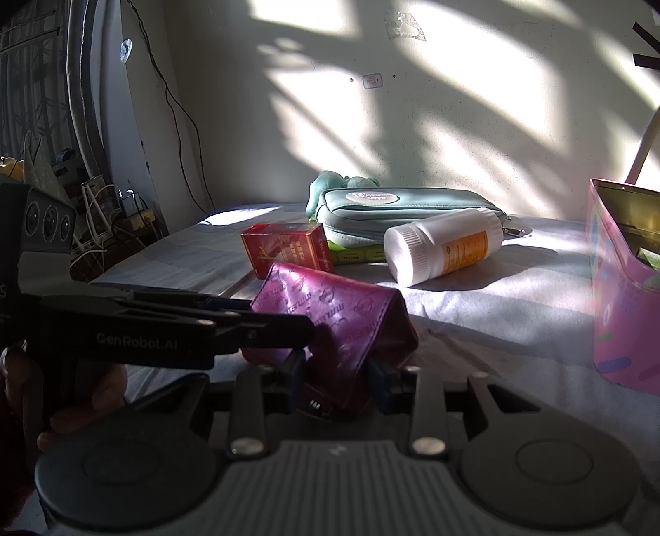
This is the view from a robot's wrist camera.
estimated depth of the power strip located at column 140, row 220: 65.2 cm
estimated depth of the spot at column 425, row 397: 7.7 cm
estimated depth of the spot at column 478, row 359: 16.7 cm
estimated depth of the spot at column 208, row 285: 33.5 cm
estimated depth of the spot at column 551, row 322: 17.7 cm
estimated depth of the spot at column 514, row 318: 19.1 cm
